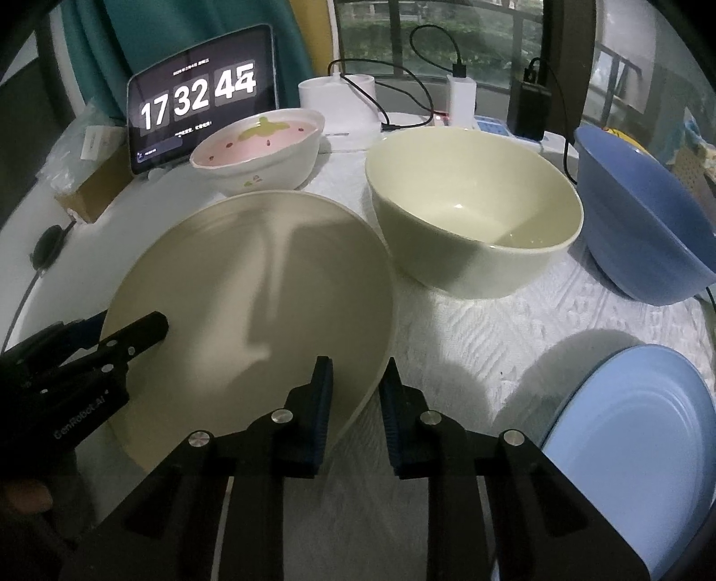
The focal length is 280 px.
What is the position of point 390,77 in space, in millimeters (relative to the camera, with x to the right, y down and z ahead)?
(231, -1377, 1355)

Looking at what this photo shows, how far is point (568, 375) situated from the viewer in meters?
0.115

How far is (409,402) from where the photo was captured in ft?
0.278

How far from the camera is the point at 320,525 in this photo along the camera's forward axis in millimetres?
90

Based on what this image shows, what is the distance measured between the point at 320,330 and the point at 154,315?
109 millimetres

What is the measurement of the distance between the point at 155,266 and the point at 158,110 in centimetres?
28.7

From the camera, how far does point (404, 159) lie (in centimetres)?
15.2

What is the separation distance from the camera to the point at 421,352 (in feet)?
0.444

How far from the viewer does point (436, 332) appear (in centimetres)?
14.1

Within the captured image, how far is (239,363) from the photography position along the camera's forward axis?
14.0cm

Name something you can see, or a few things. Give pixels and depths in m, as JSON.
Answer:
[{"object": "cream plate", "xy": [251, 303], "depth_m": 0.162}, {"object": "white tablecloth", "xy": [483, 339], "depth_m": 0.136}, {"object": "clock tablet", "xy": [201, 96], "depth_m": 0.256}]

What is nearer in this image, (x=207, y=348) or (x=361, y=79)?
(x=207, y=348)

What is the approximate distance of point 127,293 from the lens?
5.93 inches

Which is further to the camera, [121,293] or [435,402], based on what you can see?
[121,293]

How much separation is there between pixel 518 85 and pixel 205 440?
0.362 metres

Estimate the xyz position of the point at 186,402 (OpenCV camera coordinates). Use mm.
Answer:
(-96, 63, 127)

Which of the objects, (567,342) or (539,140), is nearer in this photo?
(567,342)

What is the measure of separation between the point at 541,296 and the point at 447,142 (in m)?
0.117
